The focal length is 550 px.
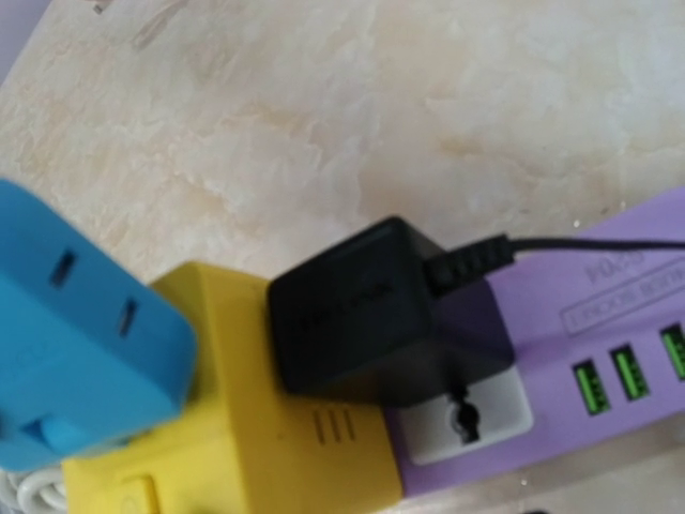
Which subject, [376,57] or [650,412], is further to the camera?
[376,57]

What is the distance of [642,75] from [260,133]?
0.543 feet

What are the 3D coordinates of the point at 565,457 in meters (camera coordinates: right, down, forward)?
(0.064, 0.056, 0.142)

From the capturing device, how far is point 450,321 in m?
0.097

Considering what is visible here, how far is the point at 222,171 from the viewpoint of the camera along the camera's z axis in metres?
0.261

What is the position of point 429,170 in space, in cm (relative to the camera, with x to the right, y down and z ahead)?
(3.4, -3.2, 19.6)

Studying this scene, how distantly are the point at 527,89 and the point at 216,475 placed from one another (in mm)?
161

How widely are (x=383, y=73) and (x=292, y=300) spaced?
145 millimetres

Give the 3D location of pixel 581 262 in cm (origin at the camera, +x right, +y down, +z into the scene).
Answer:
(5.9, 0.1, 12.5)

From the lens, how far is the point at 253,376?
0.338 feet

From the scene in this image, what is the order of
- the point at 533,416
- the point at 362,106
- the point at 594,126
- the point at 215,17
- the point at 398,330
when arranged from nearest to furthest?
the point at 398,330 → the point at 533,416 → the point at 594,126 → the point at 362,106 → the point at 215,17

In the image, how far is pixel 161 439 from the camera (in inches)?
3.95

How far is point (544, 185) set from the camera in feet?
0.557

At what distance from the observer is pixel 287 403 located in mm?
108

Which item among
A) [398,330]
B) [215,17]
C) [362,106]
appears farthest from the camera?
[215,17]

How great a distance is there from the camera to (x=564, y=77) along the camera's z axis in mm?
176

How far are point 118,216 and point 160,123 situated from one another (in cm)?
6.0

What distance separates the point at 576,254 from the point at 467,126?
8.2 centimetres

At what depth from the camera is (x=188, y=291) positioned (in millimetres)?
106

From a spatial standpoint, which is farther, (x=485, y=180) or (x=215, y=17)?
(x=215, y=17)

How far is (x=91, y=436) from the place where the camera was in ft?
0.302

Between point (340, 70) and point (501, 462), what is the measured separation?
0.589 feet

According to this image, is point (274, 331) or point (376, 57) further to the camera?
point (376, 57)
